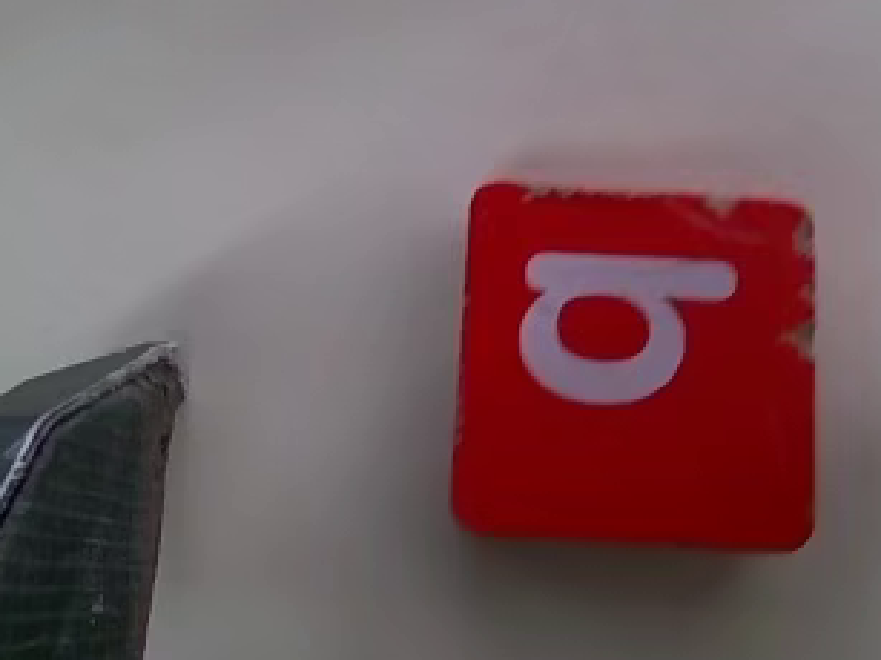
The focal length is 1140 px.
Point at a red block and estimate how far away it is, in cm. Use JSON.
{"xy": [638, 328], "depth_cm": 9.4}
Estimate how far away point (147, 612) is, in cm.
9.0
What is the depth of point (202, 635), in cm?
9.6
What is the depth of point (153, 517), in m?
0.09
